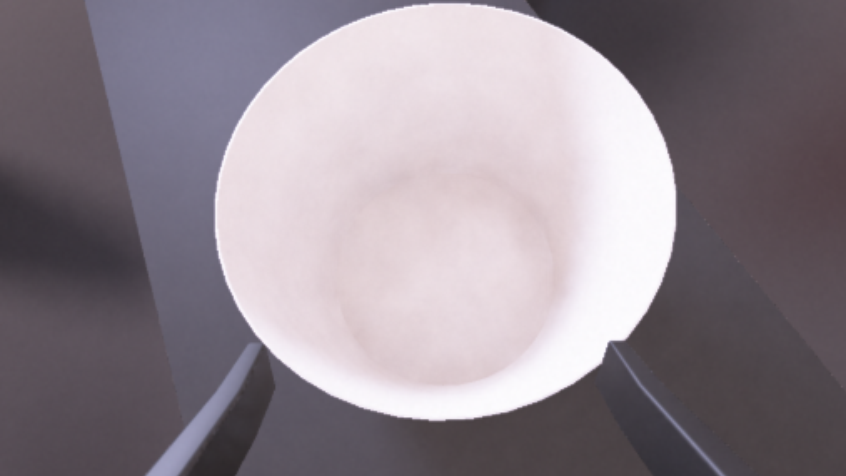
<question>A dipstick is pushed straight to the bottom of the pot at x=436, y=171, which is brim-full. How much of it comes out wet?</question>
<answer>around 19 cm</answer>
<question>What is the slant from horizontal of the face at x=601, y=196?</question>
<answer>around 89 deg</answer>
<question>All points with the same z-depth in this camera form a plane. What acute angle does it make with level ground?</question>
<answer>around 20 deg</answer>
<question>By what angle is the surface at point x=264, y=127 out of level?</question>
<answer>around 90 deg</answer>
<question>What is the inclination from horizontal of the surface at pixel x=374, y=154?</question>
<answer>around 88 deg</answer>
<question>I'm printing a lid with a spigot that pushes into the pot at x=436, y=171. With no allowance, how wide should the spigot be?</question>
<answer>around 22 cm</answer>
